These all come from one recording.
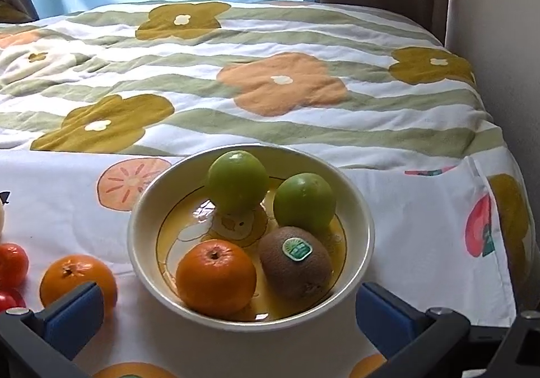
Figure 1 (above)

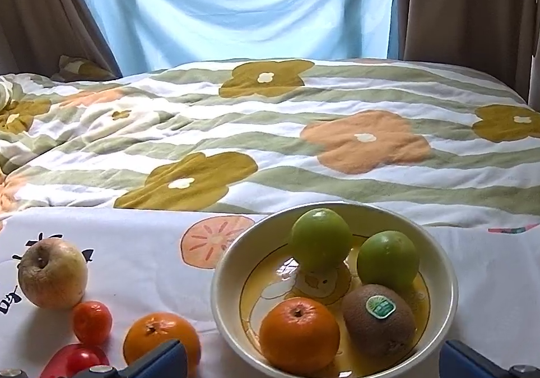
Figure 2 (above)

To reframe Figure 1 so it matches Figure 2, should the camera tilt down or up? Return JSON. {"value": "up"}
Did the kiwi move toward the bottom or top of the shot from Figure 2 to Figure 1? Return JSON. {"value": "top"}
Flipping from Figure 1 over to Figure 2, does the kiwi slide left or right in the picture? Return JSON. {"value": "right"}
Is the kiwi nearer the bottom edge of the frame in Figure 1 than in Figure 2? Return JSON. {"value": "no"}
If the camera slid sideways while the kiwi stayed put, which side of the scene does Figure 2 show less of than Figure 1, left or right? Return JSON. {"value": "right"}
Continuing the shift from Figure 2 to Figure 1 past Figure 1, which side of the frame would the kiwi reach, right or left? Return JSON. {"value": "left"}
